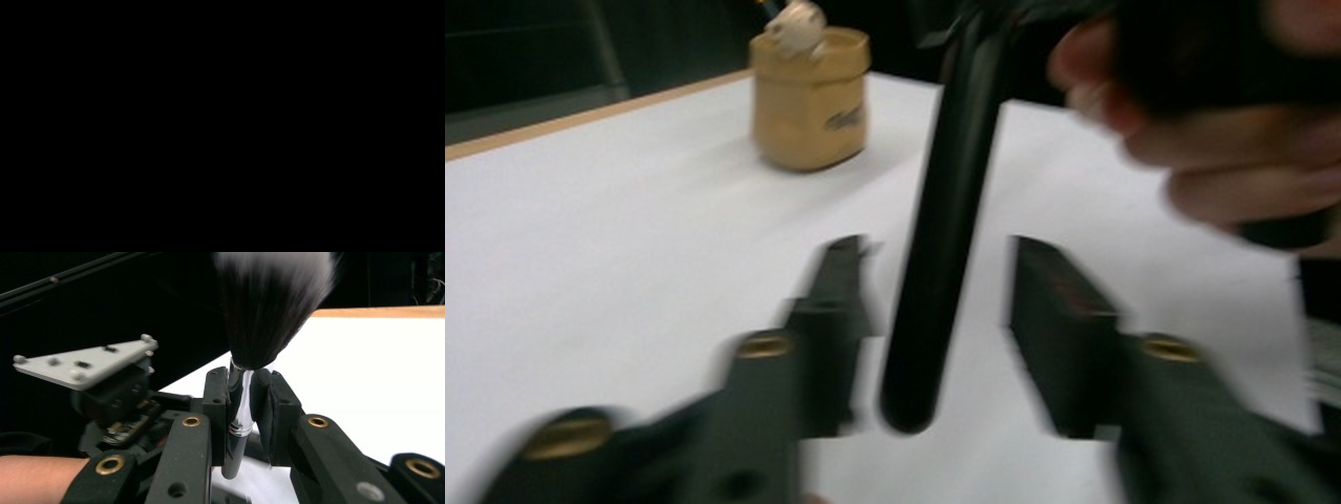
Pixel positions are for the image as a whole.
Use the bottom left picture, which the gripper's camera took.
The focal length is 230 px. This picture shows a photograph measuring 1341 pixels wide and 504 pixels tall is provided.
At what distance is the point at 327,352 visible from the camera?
0.383 meters

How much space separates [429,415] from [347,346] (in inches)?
7.42

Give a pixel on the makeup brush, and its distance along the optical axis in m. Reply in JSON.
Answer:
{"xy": [263, 310], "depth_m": 0.068}

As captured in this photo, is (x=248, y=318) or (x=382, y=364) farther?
(x=382, y=364)

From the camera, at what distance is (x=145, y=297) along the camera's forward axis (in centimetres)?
100.2

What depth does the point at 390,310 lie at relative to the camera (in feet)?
1.536

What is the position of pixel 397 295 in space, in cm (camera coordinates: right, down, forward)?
(98.1, -46.1, 126.8)

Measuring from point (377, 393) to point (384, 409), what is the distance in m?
0.030

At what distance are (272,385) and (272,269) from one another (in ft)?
0.136

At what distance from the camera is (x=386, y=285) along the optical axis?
1234 mm

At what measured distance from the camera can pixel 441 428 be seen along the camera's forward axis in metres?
0.195

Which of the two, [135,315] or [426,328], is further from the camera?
[135,315]

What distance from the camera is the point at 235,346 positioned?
0.080 m

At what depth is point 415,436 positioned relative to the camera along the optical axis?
19.8 cm

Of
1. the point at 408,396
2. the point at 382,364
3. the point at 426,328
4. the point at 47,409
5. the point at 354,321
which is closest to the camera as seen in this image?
the point at 408,396

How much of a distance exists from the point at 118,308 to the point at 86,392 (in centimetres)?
93.9

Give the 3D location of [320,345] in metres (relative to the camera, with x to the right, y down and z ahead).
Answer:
(0.179, -0.060, 0.415)

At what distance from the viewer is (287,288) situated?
64 mm
